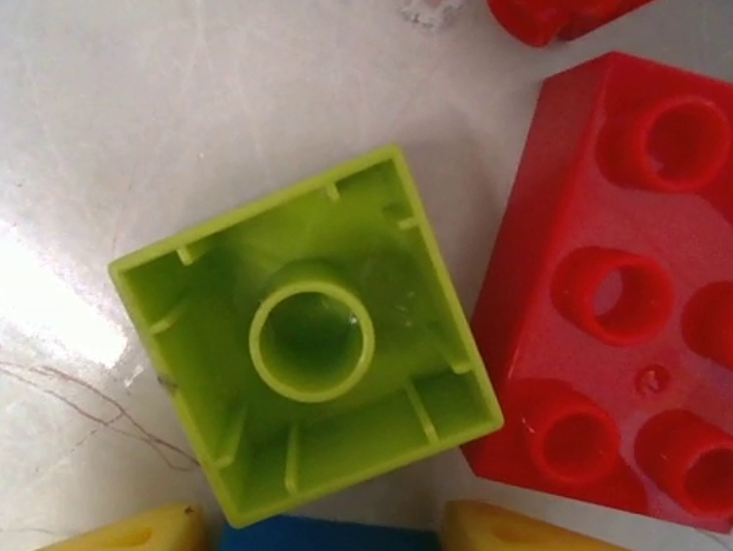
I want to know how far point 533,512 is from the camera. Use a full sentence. From the lens, point 533,512 is about 95mm away.
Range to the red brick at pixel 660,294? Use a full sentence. The camera is separated from the red brick at pixel 660,294 by 68mm.
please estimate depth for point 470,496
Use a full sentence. In this image, the depth of point 470,496 is roughly 94mm.
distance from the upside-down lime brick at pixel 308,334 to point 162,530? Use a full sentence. The vector from the upside-down lime brick at pixel 308,334 to point 162,530 has a length of 31mm.
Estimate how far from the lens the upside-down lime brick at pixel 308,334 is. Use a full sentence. Along the camera's viewing axis, the upside-down lime brick at pixel 308,334 is 79mm out.
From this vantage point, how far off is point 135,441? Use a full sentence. The distance between the lens and point 135,441 is 88mm.
